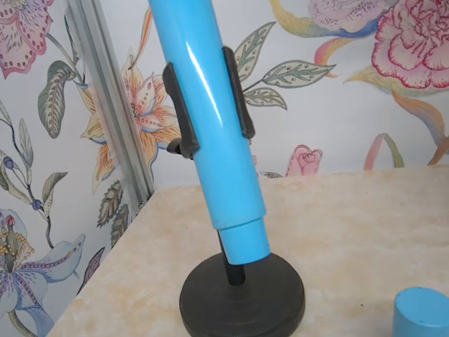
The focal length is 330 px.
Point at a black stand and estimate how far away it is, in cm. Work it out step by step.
Position in the image: (241, 320)
Opposite edges: (179, 304), (305, 304)
Apparent size = 305 - 179 = 126 px
Real size ≈ 10.4 cm
Depth = focal length * real size / apparent size = 330 * 10.4 / 126 = 27.2 cm
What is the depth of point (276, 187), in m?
0.46
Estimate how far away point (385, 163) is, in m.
0.45
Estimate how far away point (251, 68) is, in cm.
45.1
